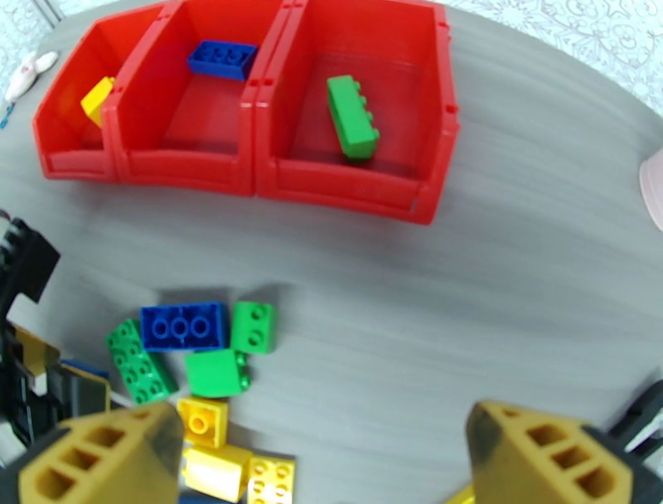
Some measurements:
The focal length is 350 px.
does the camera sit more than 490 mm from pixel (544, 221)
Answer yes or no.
No.

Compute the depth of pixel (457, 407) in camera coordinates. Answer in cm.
About 21.7 cm.

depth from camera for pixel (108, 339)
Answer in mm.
About 217 mm.

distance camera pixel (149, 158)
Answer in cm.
About 22.3 cm.

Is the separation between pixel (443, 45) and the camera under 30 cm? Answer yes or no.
Yes.

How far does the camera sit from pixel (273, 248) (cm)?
About 25.0 cm.

